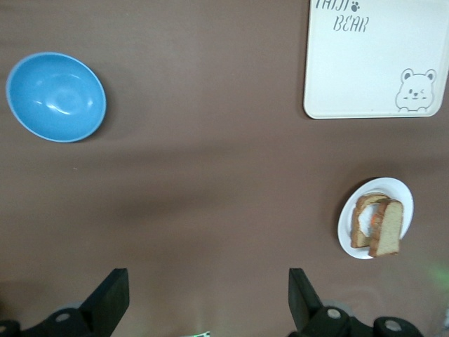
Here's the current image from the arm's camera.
| end effector to the blue bowl at (55, 95) axial | 29.8 cm |
| wrist frame vert delta from the tool axis to the blue bowl at (55, 95) | 16.4 cm up |
| the blue bowl at (55, 95) left/right from fingers | 27.6 cm to the left |
